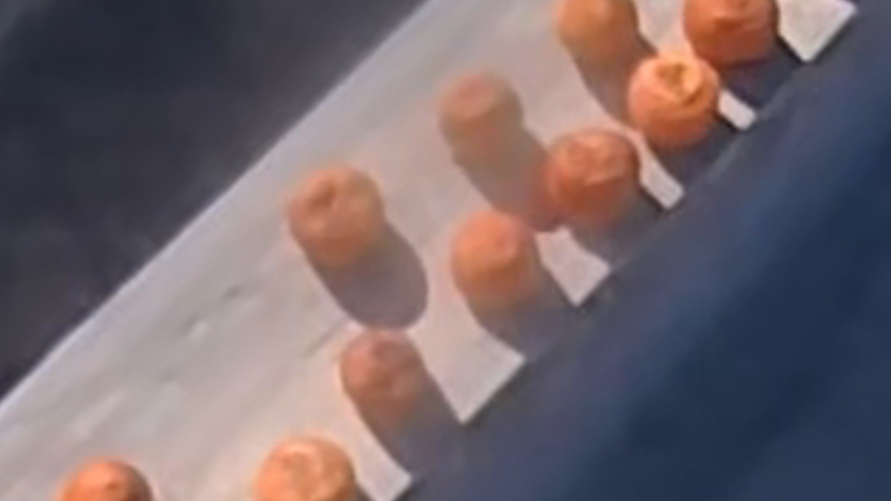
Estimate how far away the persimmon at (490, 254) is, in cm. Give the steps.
Opposite edges: (492, 208), (492, 313)
Real span ≈ 6.0 cm
Apparent span = 313 - 208 = 105 px
Focal length ≈ 2080 px
Depth = focal length · real span / apparent span = 2080 · 6.0 / 105 = 118.9 cm
